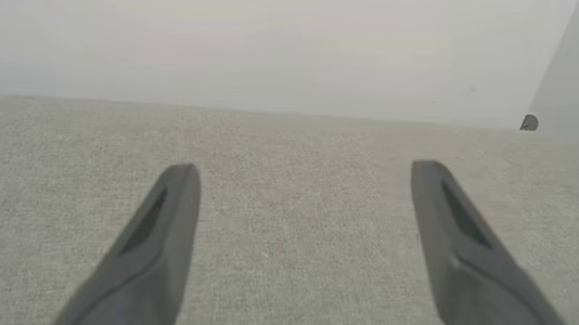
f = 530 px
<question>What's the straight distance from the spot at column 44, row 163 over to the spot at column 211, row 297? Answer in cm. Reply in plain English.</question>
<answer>Straight-line distance, the spot at column 44, row 163 to the spot at column 211, row 297: 14 cm.</answer>
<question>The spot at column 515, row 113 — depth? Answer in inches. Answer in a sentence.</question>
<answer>From the viewpoint of this photo, the spot at column 515, row 113 is 29 in away.</answer>
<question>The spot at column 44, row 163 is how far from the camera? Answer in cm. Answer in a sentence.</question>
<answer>The spot at column 44, row 163 is at a depth of 32 cm.</answer>
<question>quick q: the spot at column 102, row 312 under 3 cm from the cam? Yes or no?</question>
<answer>no</answer>
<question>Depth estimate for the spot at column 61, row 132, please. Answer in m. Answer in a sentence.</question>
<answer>The spot at column 61, row 132 appears at a camera distance of 0.35 m.</answer>
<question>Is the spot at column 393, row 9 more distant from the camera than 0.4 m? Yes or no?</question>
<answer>yes</answer>
